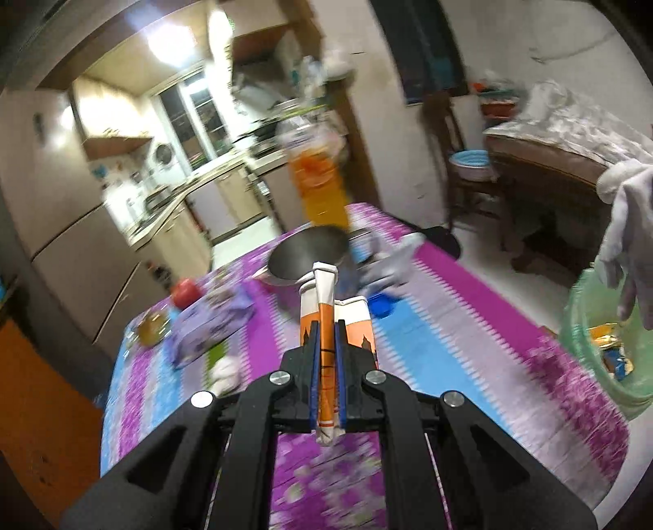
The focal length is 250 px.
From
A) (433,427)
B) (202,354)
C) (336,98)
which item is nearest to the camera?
(433,427)

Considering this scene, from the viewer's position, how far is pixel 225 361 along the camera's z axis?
1.028ft

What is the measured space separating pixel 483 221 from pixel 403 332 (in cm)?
170.7

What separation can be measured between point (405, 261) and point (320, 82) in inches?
47.53

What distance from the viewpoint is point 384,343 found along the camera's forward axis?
30.8cm

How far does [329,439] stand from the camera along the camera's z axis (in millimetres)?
96

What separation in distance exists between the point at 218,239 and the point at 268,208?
1.566 metres

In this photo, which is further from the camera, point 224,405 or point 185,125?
point 185,125

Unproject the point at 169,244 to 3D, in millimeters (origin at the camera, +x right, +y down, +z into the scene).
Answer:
(-1171, -183, 1557)

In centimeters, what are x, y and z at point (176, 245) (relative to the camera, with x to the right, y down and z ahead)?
(-118.9, -19.1, 167.8)

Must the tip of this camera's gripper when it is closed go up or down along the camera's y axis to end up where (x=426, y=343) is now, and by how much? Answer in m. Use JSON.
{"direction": "down", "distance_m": 0.057}

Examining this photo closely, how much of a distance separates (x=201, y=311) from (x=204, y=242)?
94.49 inches

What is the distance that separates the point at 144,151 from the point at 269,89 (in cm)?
201.5

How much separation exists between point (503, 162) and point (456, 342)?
72.8cm

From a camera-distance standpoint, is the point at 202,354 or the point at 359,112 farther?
the point at 359,112

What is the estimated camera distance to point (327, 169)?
1.424ft

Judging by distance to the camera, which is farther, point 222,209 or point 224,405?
point 222,209

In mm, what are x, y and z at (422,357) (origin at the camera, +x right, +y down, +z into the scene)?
(112, 105, 274)

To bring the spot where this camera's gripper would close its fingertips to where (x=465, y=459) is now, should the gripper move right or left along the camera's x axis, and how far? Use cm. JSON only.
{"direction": "right", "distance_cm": 3.4}

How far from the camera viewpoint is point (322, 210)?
478 mm

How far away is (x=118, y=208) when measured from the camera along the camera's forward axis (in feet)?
5.634

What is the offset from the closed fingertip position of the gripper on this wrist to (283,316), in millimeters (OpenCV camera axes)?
(-77, 43, 274)

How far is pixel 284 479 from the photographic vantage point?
0.199 meters

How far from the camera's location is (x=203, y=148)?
9.169ft

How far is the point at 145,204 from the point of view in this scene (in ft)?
7.396

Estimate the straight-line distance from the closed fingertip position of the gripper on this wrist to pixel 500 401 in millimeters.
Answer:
220

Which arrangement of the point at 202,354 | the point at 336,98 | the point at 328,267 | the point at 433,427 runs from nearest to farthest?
the point at 433,427, the point at 328,267, the point at 202,354, the point at 336,98
